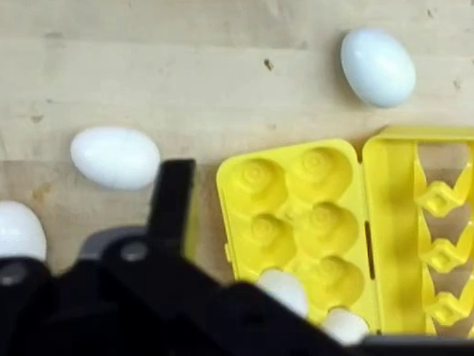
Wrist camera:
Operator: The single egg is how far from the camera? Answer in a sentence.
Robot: I'd estimate 475 millimeters.
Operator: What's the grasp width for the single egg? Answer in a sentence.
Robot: I'd say 46 millimeters.
